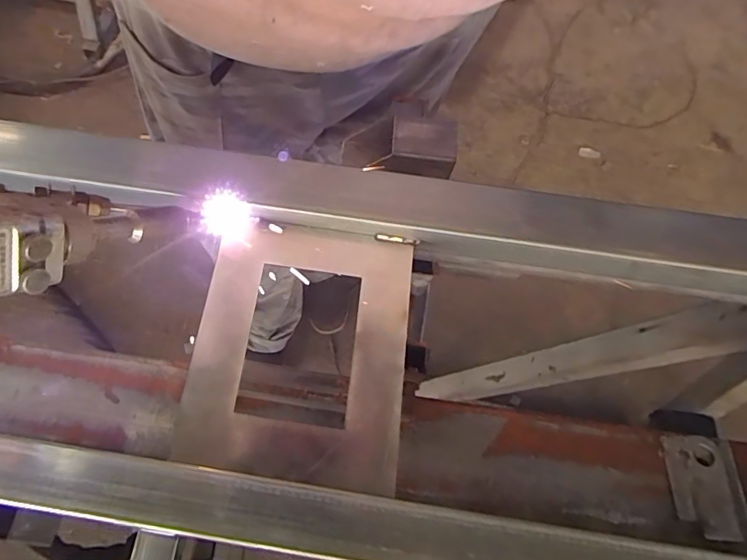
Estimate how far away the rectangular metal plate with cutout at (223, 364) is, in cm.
28.1
